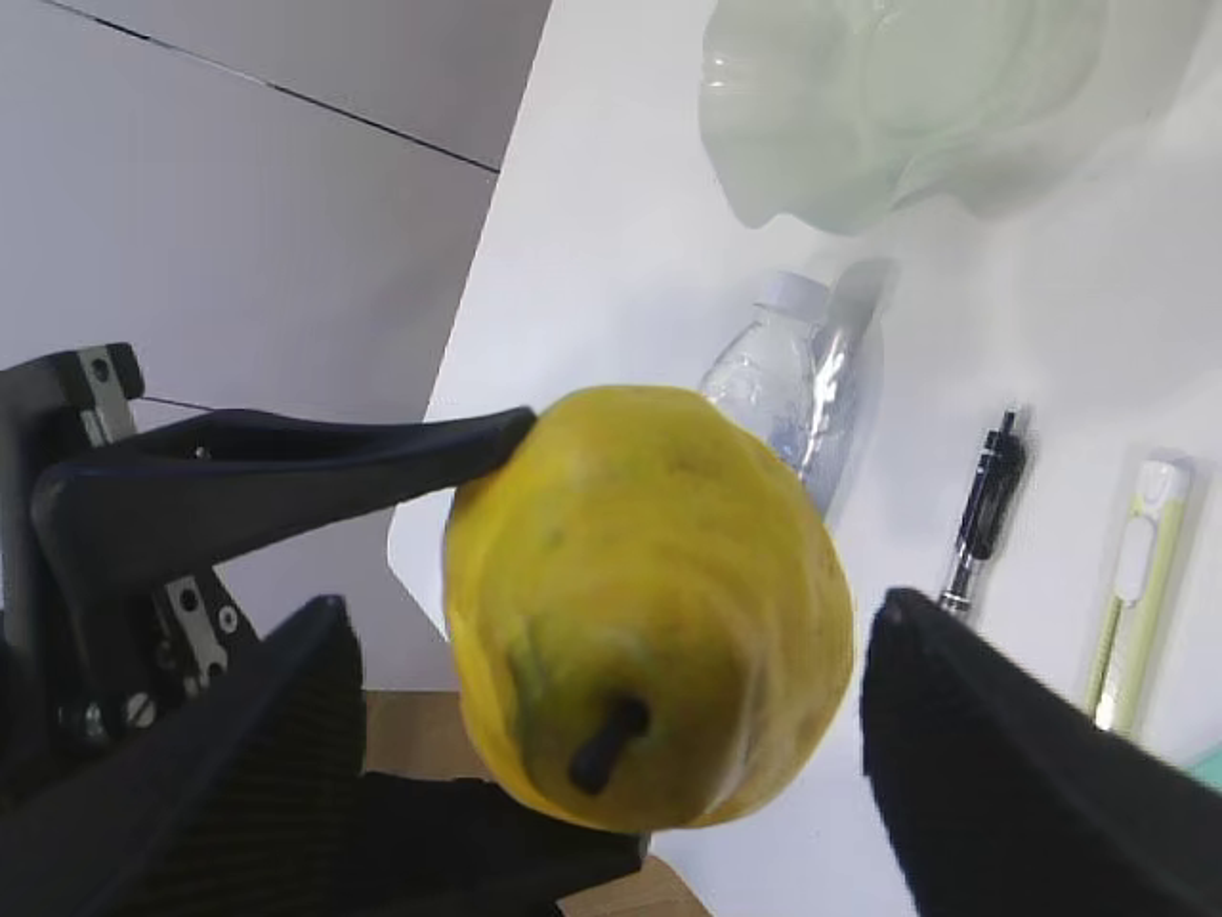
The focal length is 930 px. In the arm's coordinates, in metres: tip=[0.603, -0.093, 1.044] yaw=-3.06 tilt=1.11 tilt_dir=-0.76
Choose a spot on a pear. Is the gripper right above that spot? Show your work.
Pear: pixel (650, 595)
Spot straight below the gripper: (605, 619)
Gap right in the picture: about 0.007 m
Gap up in the picture: about 0.002 m
Picture right, in the arm's axes = (cos(yaw), sin(yaw)) = (cos(-3.06), sin(-3.06)) = (-0.997, -0.082)
Picture up, in the arm's axes = (-sin(yaw), cos(yaw)) = (0.082, -0.997)
Move = gap right * picture right + gap up * picture up = 0.007 * (-0.997, -0.082) + 0.002 * (0.082, -0.997) = (-0.007, -0.003) m
Target = tip + move = (0.603, -0.093) + (-0.007, -0.003) = (0.596, -0.096) m
Length of the move = sqrt((-0.007)^2 + (-0.003)^2) = 0.008 m
Lined up (within 0.02 m)? 0.008 < 0.02, so yes
